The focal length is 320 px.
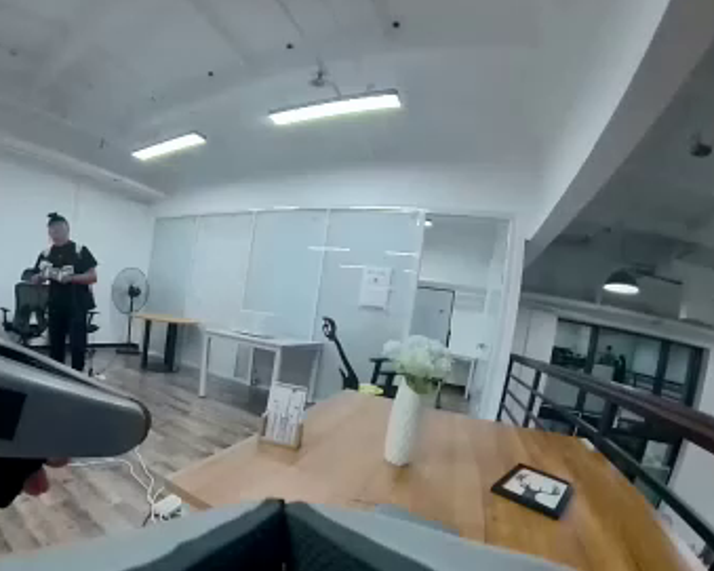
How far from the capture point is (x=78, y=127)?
3450mm

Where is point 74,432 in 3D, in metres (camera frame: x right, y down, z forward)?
(-0.104, 0.053, 0.080)

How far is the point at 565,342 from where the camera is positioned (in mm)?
5708

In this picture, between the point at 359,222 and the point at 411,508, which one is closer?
the point at 411,508

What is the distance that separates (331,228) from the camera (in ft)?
13.084

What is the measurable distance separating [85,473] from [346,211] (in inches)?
145.05

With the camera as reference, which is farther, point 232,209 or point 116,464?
point 232,209

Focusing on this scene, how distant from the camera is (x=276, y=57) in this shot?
9.758ft

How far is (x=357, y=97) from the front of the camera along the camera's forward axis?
105.62 inches

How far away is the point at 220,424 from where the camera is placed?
2437 mm

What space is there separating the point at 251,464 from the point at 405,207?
3.570 meters

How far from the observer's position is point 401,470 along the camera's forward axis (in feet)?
2.131

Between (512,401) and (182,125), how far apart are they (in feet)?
18.126

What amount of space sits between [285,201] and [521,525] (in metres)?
4.251

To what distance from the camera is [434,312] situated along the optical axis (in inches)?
178.29

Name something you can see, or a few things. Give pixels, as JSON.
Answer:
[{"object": "person", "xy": [60, 287]}]

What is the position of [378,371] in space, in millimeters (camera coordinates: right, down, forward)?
(233, 869, 3200)

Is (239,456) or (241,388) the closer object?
(239,456)
